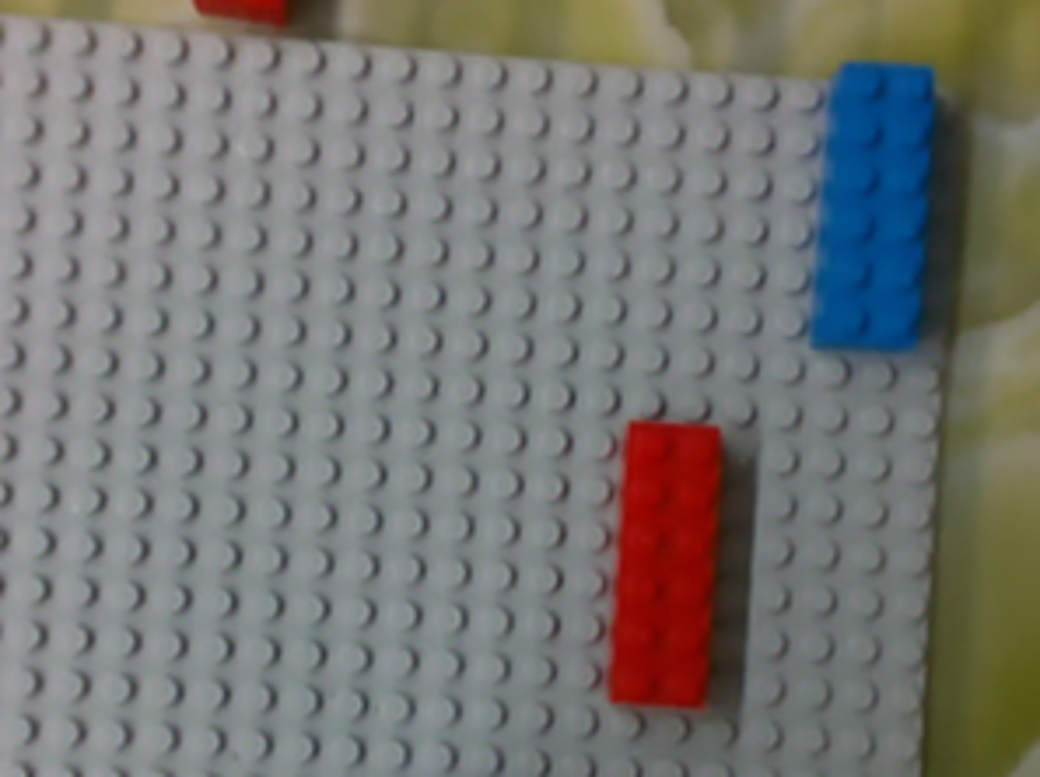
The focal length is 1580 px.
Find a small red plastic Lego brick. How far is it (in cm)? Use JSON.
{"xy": [674, 449], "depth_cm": 26.4}
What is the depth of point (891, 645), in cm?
27.2
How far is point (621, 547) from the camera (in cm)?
26.4
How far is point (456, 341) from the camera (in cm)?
27.4
